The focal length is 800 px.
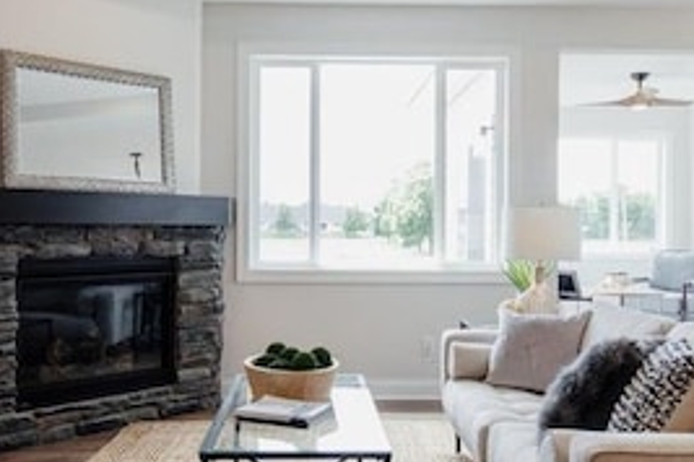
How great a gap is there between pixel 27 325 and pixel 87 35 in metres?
1.62

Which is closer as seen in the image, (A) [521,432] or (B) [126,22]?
(A) [521,432]

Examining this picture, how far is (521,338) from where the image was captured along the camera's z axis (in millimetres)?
3630

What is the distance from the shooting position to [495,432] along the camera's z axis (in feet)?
9.57

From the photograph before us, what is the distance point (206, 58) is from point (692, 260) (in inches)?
216

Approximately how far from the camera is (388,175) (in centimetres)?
534

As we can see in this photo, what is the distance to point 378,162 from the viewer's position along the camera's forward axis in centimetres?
535

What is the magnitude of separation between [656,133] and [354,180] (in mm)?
5707

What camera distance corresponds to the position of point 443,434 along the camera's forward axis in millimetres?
4206

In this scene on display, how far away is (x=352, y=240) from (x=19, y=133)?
2.18 metres

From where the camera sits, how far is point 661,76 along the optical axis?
753cm

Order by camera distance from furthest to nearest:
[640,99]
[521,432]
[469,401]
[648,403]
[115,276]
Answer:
[640,99] → [115,276] → [469,401] → [521,432] → [648,403]

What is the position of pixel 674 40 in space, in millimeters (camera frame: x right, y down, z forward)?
(2128, -1249, 5264)

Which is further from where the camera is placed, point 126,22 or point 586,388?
point 126,22

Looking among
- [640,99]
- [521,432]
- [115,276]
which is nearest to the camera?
[521,432]

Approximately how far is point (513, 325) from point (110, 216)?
2.16m

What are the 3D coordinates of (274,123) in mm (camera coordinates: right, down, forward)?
(-488, -719, 5301)

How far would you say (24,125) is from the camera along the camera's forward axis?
4130 mm

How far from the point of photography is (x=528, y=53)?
17.1 feet

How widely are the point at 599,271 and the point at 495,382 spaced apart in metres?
6.39

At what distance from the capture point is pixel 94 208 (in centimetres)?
418

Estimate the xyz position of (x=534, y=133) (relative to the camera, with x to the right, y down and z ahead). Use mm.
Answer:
(1200, -632, 5198)

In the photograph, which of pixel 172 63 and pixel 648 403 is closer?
pixel 648 403
